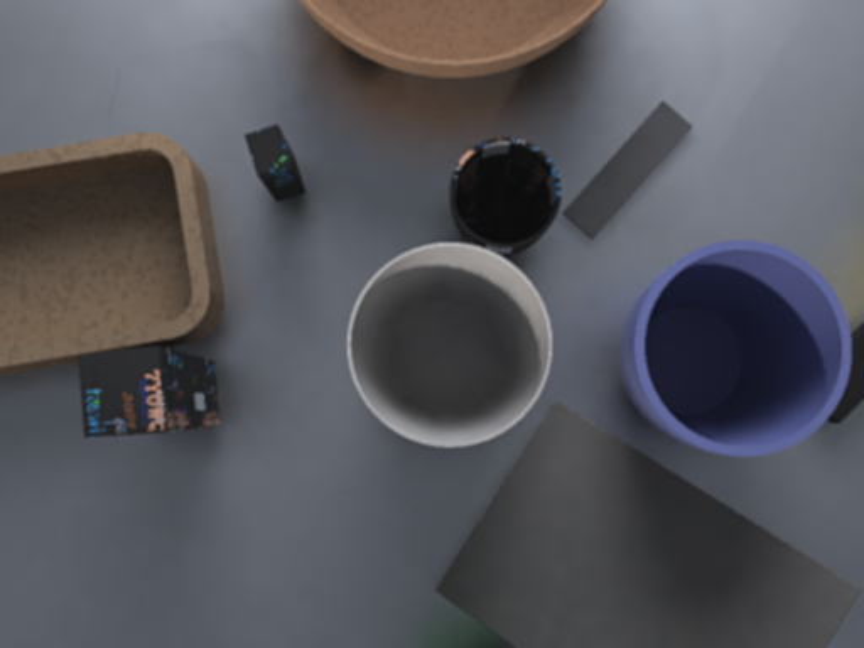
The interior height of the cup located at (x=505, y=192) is 7.8 cm.
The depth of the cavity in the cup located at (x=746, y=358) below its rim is 10.7 cm.
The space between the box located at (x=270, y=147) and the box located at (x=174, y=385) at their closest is 8.7 cm.
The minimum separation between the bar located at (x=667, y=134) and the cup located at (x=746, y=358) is 4.5 cm.
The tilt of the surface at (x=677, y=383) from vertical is 90°.
